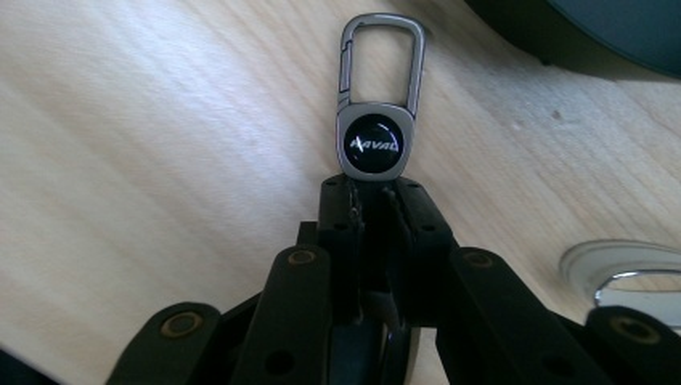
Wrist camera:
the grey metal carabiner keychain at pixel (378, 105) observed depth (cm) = 7.9
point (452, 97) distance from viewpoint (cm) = 9.8
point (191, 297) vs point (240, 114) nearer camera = point (240, 114)
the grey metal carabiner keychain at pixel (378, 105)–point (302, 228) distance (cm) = 3.5
